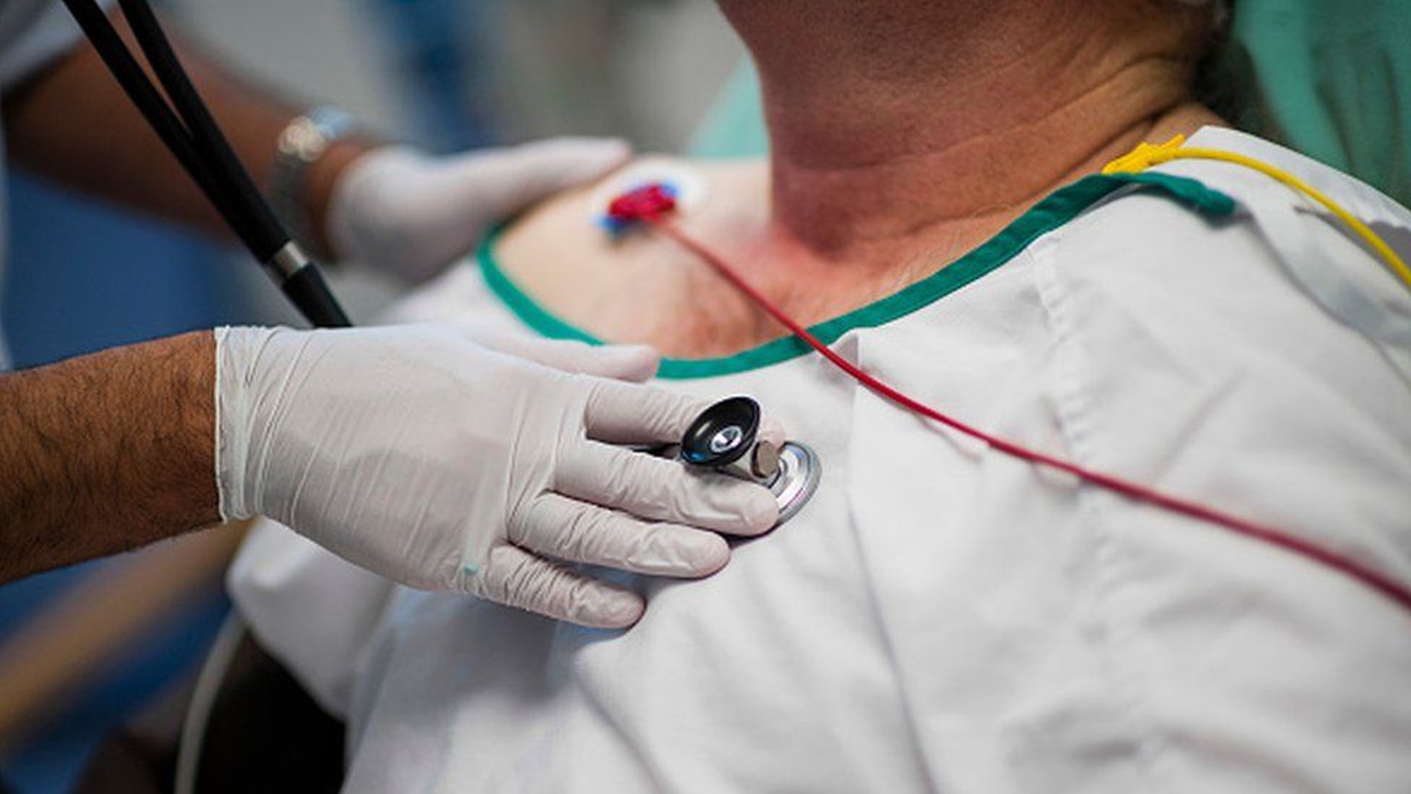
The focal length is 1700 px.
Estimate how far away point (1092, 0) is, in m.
0.640
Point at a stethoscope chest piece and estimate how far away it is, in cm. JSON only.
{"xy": [752, 453], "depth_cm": 56.0}
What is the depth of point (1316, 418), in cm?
49.4
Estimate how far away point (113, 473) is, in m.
0.591
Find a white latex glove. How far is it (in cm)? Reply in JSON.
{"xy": [472, 460], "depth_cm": 58.2}
